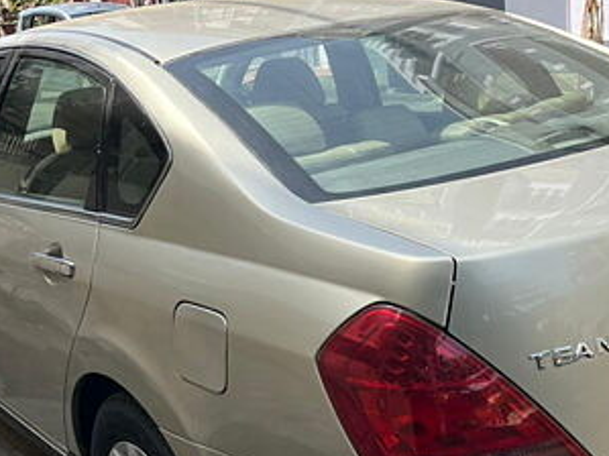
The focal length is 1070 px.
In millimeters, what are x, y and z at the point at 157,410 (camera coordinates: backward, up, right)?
(-2559, -440, -354)

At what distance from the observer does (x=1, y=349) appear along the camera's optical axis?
3.58m

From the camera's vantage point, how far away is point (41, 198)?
333cm

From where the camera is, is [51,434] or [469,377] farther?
[51,434]

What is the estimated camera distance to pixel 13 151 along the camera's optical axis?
3597 millimetres

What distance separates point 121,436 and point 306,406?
91cm

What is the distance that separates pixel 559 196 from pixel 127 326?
1.11 metres

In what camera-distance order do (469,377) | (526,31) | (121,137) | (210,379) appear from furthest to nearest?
(526,31)
(121,137)
(210,379)
(469,377)

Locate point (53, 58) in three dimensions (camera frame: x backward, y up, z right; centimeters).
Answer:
(-342, 53, -79)

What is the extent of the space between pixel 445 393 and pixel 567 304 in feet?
0.93

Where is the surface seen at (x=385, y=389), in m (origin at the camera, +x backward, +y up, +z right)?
(-1.97, -0.30, 0.15)

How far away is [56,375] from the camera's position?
316cm

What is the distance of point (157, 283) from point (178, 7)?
1.60 metres

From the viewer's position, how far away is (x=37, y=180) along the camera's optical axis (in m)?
3.40

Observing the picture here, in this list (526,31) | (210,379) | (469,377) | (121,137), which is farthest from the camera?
(526,31)

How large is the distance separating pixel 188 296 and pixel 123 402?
1.64 ft

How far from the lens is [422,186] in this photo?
95.6 inches

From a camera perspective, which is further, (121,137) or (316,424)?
(121,137)

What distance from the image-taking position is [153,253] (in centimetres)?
264

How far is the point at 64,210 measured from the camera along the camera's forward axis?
3.15 m

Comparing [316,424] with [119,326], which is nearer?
[316,424]

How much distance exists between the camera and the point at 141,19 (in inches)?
140

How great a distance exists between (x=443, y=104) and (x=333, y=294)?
37.7 inches
